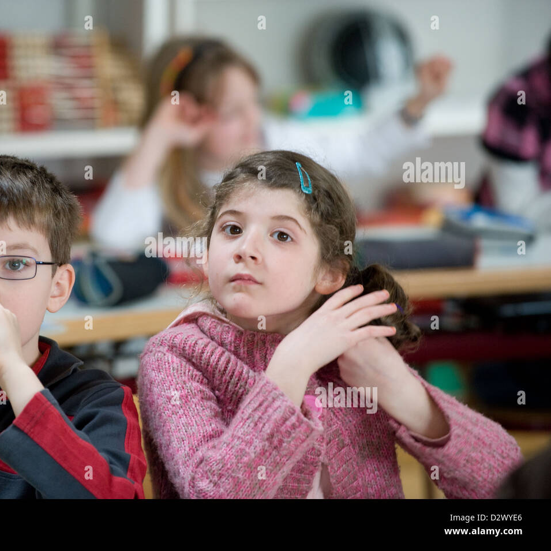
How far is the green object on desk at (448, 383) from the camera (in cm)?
585.6
